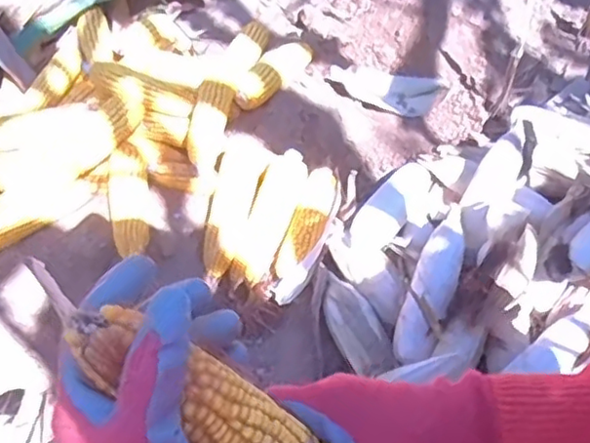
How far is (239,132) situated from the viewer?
38.35 inches

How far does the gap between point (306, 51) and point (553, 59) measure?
439 millimetres

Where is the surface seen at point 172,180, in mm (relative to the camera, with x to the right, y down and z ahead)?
(-178, -60, 911)

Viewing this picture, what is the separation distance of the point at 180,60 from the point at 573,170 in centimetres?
63.3

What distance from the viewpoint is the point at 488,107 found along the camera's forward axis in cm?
104.5

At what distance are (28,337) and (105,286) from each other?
0.603 meters

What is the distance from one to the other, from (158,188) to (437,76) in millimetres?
508

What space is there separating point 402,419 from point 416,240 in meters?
0.561

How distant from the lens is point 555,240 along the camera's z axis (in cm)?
82.7

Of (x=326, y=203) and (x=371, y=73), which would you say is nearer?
(x=326, y=203)

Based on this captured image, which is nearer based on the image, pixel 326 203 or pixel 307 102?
pixel 326 203

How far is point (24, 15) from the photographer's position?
4.046 ft

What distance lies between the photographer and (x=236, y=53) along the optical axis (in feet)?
3.630

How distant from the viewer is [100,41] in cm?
110.8

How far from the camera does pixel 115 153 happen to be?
3.017 ft

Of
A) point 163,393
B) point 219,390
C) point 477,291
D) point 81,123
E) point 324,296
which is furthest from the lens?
point 81,123

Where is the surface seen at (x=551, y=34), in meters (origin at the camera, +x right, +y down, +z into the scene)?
(0.461, -0.336, 1.134)

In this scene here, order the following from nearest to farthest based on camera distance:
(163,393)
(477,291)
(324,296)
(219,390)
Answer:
(163,393)
(219,390)
(477,291)
(324,296)

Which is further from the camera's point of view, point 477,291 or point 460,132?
point 460,132

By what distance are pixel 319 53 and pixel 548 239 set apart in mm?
504

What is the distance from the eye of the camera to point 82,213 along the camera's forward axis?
3.039 ft

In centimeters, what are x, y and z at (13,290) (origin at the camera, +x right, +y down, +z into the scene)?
(-38.4, 9.4, 85.7)

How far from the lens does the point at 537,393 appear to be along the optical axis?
33.2 cm
